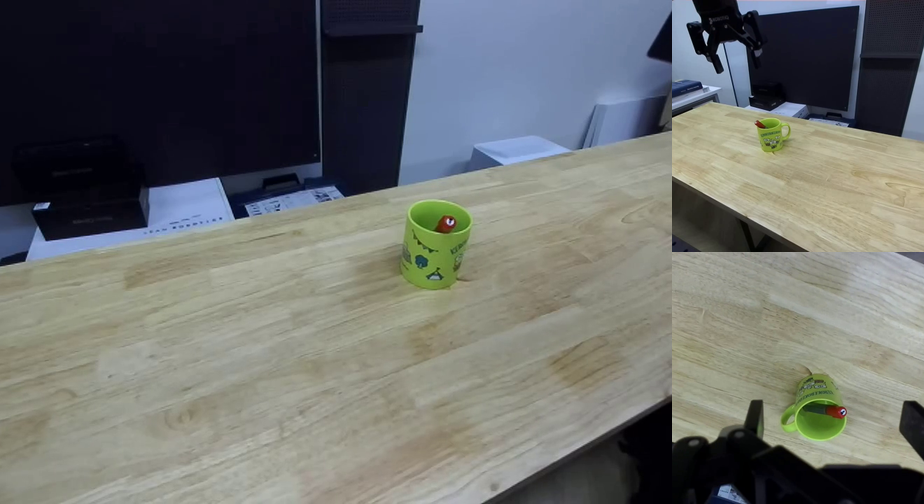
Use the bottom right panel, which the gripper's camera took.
Tell me how far into the scene the marker located at column 834, row 412 sits, measured from the camera.
A. 66.8 cm
B. 40.6 cm
C. 109.9 cm
D. 180.8 cm
B

Is the spot at column 711, row 418 or is the spot at column 907, row 307 the farther one from the camera?
A. the spot at column 907, row 307
B. the spot at column 711, row 418
B

Measure how far the marker located at column 834, row 412 and the spot at column 899, row 279 are from each other.
A. 35.8 cm
B. 23.6 cm
B

Check whether the spot at column 899, row 279 lies at a greater depth than the spot at column 689, row 369.
A. Yes
B. No
B

the depth at the spot at column 919, row 341?
A. 46.4 cm
B. 29.9 cm
A

What's the distance from my viewpoint to the spot at column 848, row 282?
A. 42.4 cm
B. 77.6 cm
A

